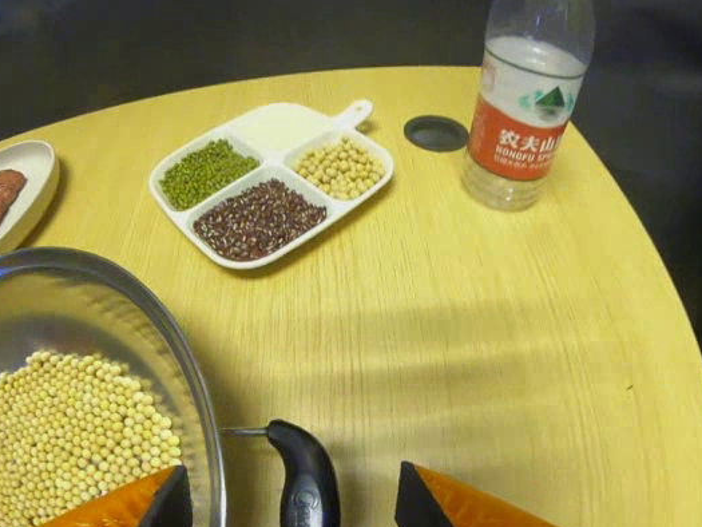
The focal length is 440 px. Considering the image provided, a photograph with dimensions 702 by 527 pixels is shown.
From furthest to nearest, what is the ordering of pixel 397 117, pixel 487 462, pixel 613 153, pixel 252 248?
1. pixel 613 153
2. pixel 397 117
3. pixel 252 248
4. pixel 487 462

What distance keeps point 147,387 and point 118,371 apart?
0.026 metres

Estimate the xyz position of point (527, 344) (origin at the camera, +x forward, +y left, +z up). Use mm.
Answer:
(223, -100, -49)

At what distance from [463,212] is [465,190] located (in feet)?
0.078

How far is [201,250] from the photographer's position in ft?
0.935

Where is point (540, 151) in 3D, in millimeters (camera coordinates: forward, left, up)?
(240, -119, 79)

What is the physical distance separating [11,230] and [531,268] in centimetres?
40.0

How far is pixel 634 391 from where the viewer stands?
197mm

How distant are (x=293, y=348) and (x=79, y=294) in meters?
0.125

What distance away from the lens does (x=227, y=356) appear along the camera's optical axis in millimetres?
230

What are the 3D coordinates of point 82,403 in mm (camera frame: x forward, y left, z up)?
(211, 162, -95)

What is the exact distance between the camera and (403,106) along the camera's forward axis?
0.394m

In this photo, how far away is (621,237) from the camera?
0.884 ft

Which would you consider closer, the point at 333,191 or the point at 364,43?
the point at 333,191

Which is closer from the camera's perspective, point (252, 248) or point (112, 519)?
point (112, 519)

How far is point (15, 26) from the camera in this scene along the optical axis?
1.052 feet

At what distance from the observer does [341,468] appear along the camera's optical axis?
0.186m

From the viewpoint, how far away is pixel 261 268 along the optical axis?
0.270 meters

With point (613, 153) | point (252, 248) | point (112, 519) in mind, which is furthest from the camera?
point (613, 153)

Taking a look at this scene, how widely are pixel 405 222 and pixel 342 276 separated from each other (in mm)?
64

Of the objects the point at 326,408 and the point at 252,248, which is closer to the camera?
the point at 326,408

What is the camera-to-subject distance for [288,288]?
259 millimetres

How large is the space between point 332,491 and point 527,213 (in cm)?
24.5
